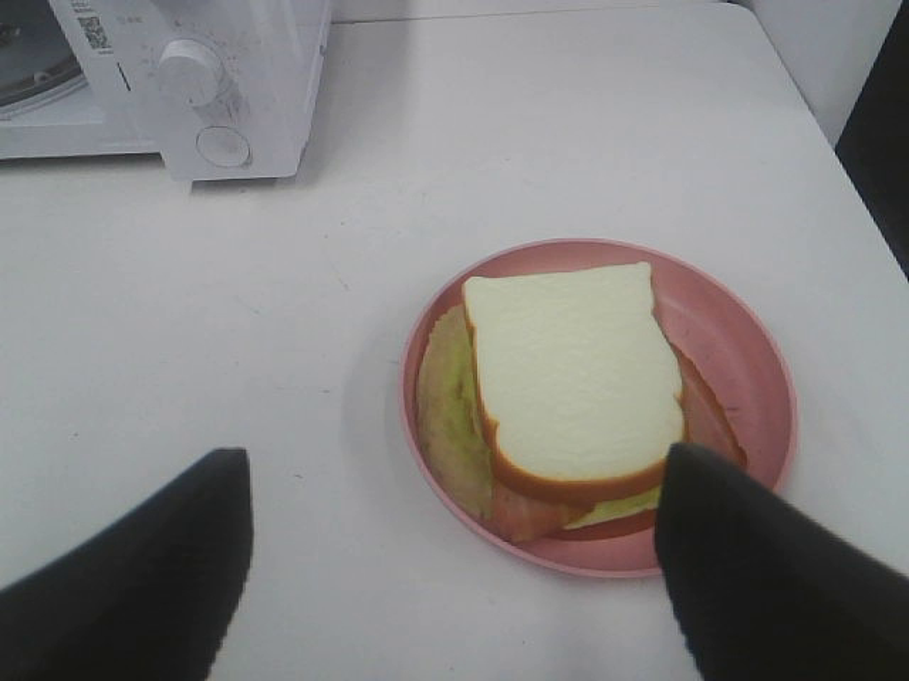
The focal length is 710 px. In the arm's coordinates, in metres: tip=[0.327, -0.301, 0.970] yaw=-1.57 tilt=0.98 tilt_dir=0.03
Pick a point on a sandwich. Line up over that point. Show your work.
Sandwich: at (568, 378)
Spot straight below the gripper: below the picture
Error right in the picture ≈ 0.054 m
Error up in the picture ≈ 0.134 m
Picture right, in the arm's axes = (cos(yaw), sin(yaw)) = (cos(-1.57), sin(-1.57)) = (0.001, -1.000)
Picture up, in the arm's axes = (-sin(yaw), cos(yaw)) = (1.000, 0.001)
Move = error right × picture right + error up × picture up = 0.054 × (0.001, -1.000) + 0.134 × (1.000, 0.001) = (0.134, -0.054) m
New position = tip + move = (0.327, -0.301) + (0.134, -0.054) = (0.461, -0.355) m
Distance to move = √(0.134² + (-0.054)²) = 0.144 m
Lined up before moving (within 0.02 m)? 0.144 ≥ 0.02, so no
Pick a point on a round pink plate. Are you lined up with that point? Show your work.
Round pink plate: at (739, 341)
Spot straight below the gripper: below the picture
Error right in the picture ≈ 0.160 m
Error up in the picture ≈ 0.178 m
Picture right, in the arm's axes = (cos(yaw), sin(yaw)) = (cos(-1.57), sin(-1.57)) = (0.001, -1.000)
Picture up, in the arm's axes = (-sin(yaw), cos(yaw)) = (1.000, 0.001)
Move = error right × picture right + error up × picture up = 0.160 × (0.001, -1.000) + 0.178 × (1.000, 0.001) = (0.178, -0.160) m
New position = tip + move = (0.327, -0.301) + (0.178, -0.160) = (0.505, -0.461) m
Distance to move = √(0.178² + (-0.160)²) = 0.239 m
Lined up (within 0.02 m)? 0.239 ≥ 0.02, so no
